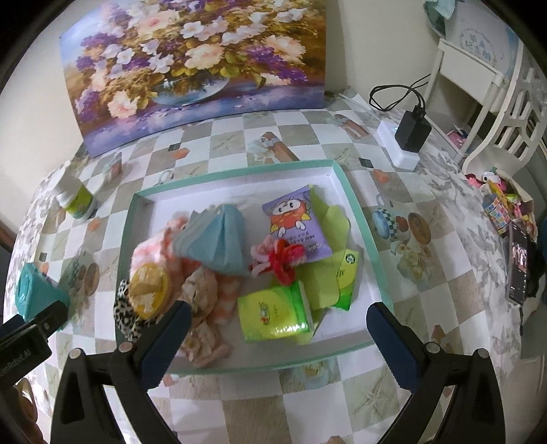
Q1. distance from camera to point <220, 369>?
A. 7 inches B. 10 inches C. 15 inches
A1. A. 7 inches

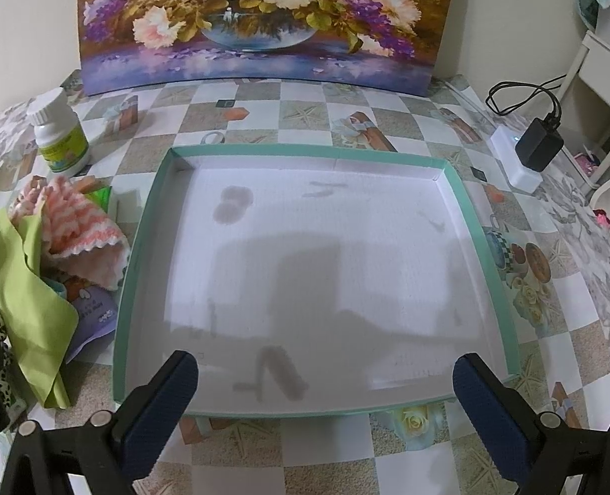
Q2. distance from camera to point <267, 353>?
A. 8 inches B. 17 inches C. 79 inches D. 37 inches
A2. A. 8 inches

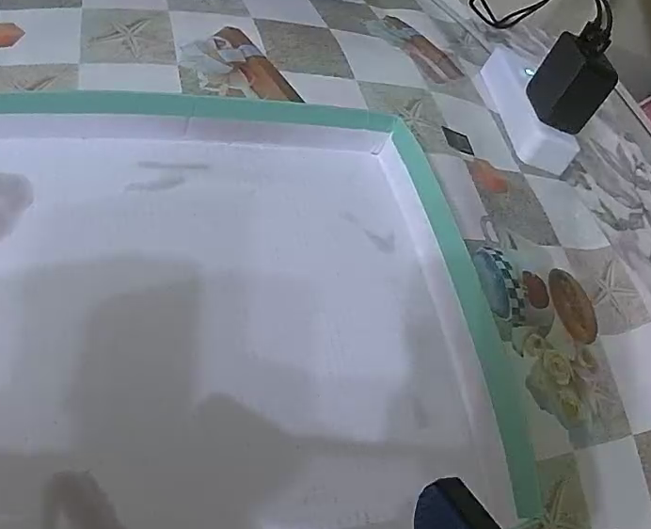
Q3. distance from camera to point <240, 164>?
A. 12 inches B. 21 inches
A3. A. 12 inches

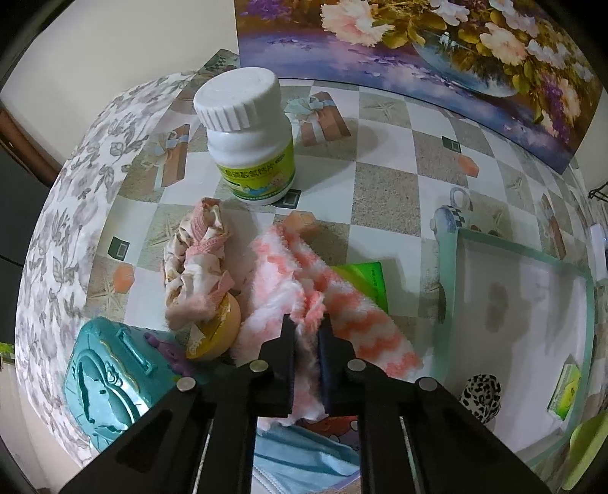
Q4. distance from camera to point <282, 396>?
A. 1 inch B. 5 inches C. 3 inches
A4. C. 3 inches

